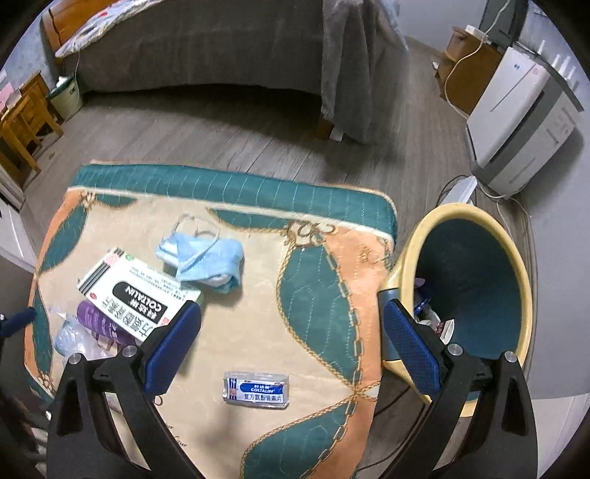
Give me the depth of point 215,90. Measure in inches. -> 28.5 in.
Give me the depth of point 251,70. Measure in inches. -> 19.1 in.
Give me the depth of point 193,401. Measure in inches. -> 6.3 in.
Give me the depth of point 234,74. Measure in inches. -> 20.2 in.
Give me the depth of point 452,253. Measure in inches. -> 11.4 in.
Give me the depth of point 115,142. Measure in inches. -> 23.9 in.
